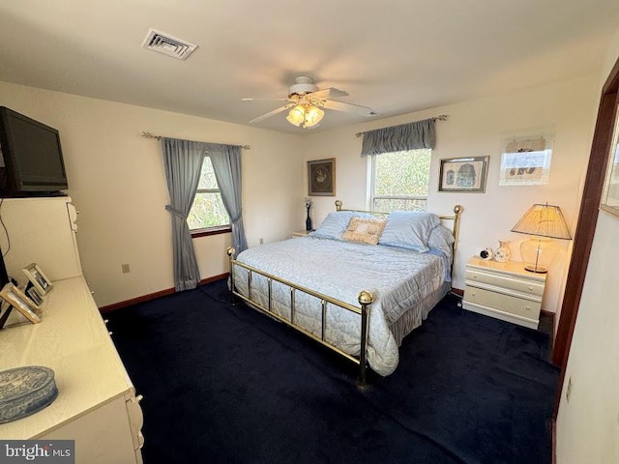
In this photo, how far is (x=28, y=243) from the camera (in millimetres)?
1676

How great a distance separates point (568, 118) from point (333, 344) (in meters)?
2.92

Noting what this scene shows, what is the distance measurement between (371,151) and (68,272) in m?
3.48

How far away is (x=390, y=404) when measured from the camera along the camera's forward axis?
1635 mm

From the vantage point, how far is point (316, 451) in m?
1.37

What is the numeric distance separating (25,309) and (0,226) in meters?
0.77

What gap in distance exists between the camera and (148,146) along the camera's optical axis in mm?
2986

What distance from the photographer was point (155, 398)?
171 cm

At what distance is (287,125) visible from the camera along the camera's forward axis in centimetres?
380

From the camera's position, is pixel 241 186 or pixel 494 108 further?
pixel 241 186

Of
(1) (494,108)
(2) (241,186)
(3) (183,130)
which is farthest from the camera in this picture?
(2) (241,186)

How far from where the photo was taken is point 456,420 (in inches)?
59.9

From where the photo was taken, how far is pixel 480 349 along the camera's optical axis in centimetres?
214

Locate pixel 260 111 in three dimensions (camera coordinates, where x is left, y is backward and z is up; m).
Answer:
(0.59, -3.07, 1.47)

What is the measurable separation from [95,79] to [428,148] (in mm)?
3447

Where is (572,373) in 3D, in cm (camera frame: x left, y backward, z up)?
(-127, -122, -68)

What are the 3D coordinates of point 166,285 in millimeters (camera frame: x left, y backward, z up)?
(1876, -3316, -706)

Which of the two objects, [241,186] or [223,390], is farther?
[241,186]

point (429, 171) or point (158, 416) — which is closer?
point (158, 416)

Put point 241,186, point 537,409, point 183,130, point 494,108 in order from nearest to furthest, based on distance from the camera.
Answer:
point 537,409
point 494,108
point 183,130
point 241,186

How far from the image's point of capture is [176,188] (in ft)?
10.5

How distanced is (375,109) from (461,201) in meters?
1.51

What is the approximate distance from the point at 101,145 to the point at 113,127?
0.79ft
